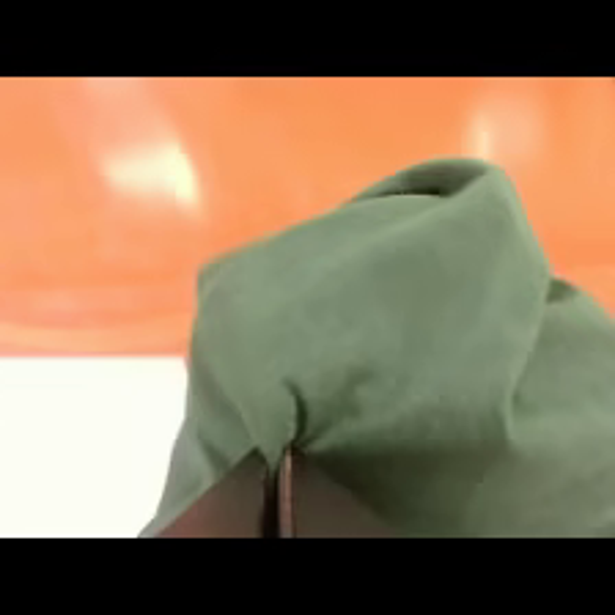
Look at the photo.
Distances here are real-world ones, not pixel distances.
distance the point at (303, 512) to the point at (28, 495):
51.7 centimetres.
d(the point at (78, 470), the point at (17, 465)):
6.3 centimetres.
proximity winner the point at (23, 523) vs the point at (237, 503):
The point at (237, 503).
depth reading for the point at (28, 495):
59.5 centimetres.
